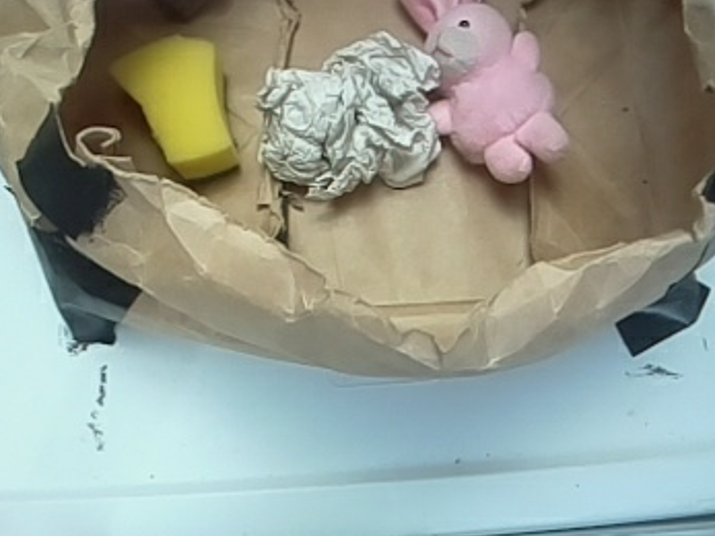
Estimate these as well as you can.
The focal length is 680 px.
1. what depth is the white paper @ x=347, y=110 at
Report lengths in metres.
0.26 m
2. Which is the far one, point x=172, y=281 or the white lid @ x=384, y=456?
the white lid @ x=384, y=456
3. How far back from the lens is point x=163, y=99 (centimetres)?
27 cm
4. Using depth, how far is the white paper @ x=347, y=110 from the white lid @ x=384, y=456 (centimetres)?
14 cm
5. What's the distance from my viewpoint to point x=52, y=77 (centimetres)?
19 cm
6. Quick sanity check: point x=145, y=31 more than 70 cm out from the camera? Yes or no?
no
